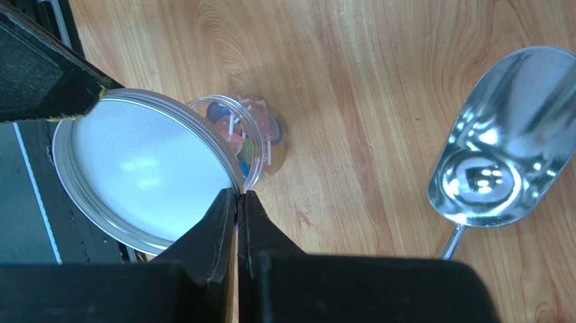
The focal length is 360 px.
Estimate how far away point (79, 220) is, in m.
0.462
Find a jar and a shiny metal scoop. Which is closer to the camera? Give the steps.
Jar: at (247, 122), depth ≈ 27.6 cm
Shiny metal scoop: at (521, 126), depth ≈ 18.7 cm
Depths: 18.7 < 27.6
Answer: shiny metal scoop
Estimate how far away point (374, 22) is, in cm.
26.4
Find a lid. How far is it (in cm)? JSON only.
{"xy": [147, 164], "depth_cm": 15.6}
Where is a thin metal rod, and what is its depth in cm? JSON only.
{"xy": [454, 241], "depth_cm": 25.3}
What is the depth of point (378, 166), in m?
0.281
